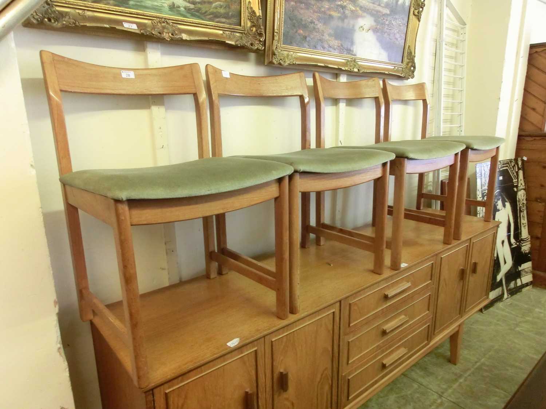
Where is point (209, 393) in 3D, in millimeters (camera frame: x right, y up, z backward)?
(-153, -458, -860)

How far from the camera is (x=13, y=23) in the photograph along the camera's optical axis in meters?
0.74

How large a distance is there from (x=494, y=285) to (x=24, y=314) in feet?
8.31

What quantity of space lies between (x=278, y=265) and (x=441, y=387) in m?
1.18

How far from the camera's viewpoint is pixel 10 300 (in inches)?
34.1

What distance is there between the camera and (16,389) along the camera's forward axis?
911mm

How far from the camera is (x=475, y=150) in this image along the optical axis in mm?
1600

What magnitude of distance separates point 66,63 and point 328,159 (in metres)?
0.77

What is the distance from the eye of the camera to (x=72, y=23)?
0.98 m

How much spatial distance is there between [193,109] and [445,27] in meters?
1.89

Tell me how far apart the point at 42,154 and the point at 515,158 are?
9.28 ft

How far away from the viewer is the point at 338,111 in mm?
1805

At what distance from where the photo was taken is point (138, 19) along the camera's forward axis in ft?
3.54

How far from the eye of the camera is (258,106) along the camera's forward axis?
4.93 feet

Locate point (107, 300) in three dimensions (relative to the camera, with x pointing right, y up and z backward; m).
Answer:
(-0.56, -0.33, -1.21)

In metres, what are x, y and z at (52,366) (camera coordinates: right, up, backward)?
(-0.59, -0.43, -0.95)

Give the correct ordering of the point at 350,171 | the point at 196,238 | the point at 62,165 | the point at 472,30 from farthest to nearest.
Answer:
the point at 472,30 → the point at 196,238 → the point at 350,171 → the point at 62,165

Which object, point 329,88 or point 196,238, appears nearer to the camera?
point 196,238

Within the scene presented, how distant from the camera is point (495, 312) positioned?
2.24 metres

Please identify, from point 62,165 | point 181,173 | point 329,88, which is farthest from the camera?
point 329,88

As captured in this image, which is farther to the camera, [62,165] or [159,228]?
[159,228]

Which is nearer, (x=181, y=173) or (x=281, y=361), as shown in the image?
(x=181, y=173)

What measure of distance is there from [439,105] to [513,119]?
2.31 feet
